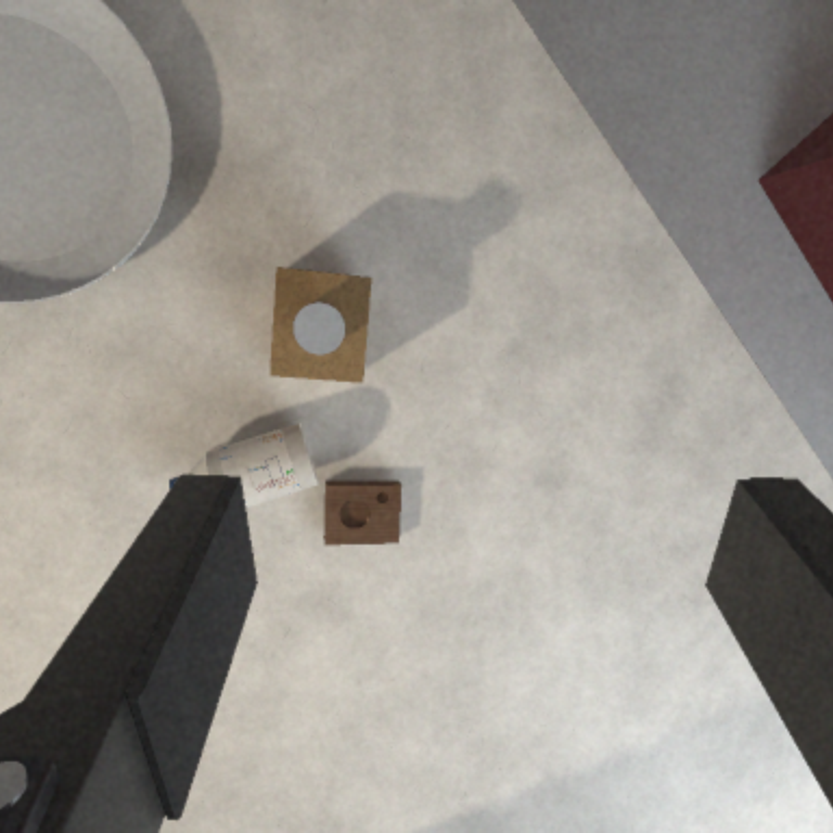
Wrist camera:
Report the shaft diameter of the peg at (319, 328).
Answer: approx. 1.4 in
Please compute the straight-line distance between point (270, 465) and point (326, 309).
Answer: approx. 5.7 in
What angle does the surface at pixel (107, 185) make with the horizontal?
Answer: approx. 0°
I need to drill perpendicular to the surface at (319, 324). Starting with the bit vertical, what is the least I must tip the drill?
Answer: approx. 0°
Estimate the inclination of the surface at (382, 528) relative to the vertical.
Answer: approx. 90°
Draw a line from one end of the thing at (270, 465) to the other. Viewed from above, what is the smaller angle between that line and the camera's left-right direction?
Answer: approx. 16°
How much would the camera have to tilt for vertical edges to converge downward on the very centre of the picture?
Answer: approx. 14°
